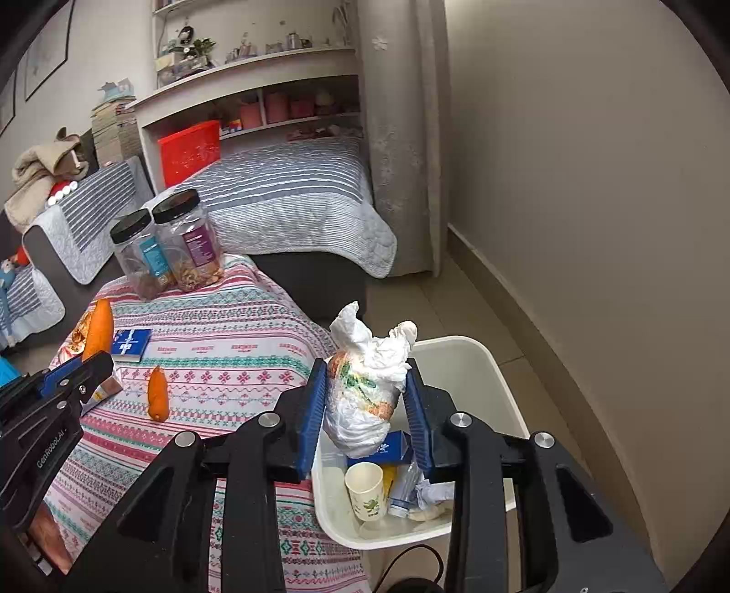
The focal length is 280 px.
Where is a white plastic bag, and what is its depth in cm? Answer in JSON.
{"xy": [368, 367], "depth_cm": 10.3}
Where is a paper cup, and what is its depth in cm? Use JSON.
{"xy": [363, 478], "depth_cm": 35.7}
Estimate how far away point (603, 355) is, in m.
0.378
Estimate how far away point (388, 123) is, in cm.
54.2
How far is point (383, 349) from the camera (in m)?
0.109
